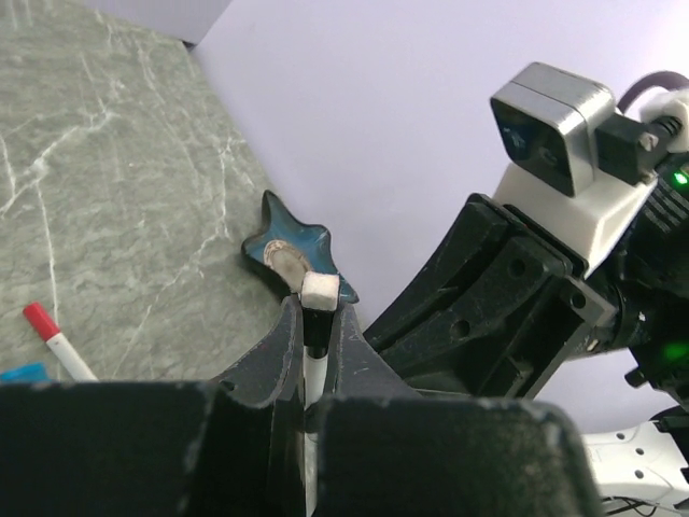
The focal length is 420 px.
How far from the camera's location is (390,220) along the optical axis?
2.329 feet

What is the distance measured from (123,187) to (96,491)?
49.8 cm

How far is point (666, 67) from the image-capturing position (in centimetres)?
52.9

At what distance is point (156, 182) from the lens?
1.666 feet

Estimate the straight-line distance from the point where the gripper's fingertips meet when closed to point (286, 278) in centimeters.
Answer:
45.5

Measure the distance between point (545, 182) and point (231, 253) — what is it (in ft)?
1.428

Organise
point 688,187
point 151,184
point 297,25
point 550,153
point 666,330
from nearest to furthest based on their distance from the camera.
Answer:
point 550,153
point 688,187
point 666,330
point 151,184
point 297,25

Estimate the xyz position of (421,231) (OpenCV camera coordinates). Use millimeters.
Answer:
(129, -50, 693)

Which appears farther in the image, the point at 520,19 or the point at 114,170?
the point at 520,19

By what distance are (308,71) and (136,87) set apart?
27.6cm

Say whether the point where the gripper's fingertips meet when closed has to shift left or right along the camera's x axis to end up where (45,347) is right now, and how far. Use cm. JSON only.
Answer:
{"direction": "left", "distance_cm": 22.3}

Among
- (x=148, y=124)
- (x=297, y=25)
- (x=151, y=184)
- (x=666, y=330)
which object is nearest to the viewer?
(x=666, y=330)

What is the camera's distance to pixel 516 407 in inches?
1.34

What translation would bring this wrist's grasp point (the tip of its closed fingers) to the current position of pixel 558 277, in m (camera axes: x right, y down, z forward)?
(0.088, -0.012, 0.010)

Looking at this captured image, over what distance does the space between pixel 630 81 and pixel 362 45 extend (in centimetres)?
38.1

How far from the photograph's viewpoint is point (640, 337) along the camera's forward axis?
23.0cm

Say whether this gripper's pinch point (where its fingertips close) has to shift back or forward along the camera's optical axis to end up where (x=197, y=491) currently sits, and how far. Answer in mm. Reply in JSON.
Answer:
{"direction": "back", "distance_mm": 113}

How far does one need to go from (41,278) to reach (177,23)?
562mm

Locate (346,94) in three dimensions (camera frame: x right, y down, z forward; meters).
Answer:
(0.005, -0.275, 0.693)

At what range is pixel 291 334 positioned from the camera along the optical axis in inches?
4.26

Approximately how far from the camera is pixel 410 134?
0.666 meters

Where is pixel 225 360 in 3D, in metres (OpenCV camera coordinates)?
(-0.125, 0.105, 0.446)

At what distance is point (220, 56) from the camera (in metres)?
0.770

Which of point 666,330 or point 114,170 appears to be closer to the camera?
point 666,330

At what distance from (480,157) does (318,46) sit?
1.066 ft

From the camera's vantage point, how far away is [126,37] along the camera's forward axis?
620 millimetres

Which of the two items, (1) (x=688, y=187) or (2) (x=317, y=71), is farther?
(2) (x=317, y=71)
